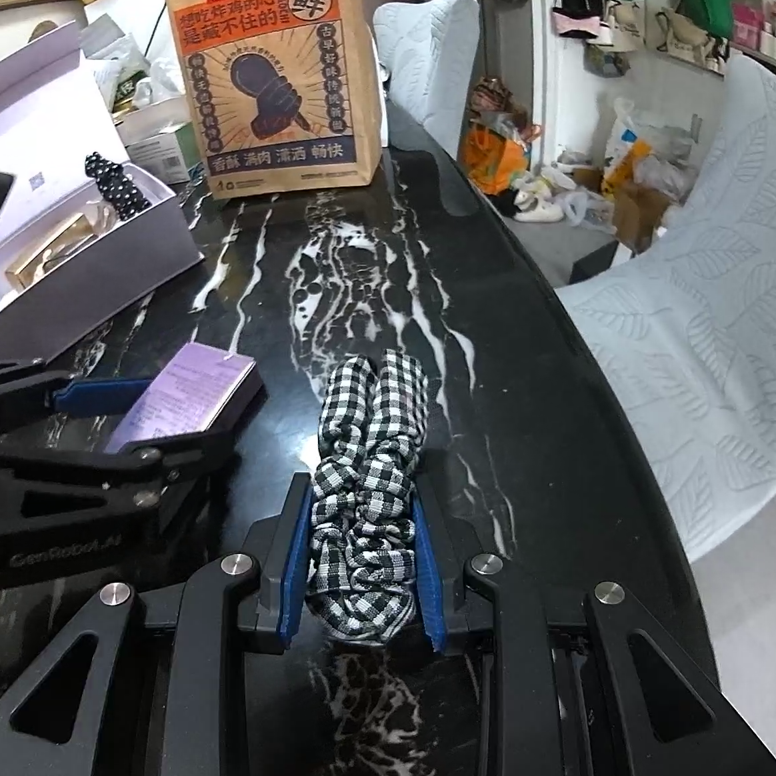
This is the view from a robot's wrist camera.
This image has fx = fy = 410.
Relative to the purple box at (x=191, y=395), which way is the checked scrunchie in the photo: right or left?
right

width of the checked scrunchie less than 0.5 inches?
No.

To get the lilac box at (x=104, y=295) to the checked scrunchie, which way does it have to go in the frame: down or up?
down

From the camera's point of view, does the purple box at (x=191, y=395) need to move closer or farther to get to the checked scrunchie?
closer

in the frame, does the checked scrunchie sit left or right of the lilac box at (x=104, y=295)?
right

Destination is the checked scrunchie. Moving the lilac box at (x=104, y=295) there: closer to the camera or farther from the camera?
closer

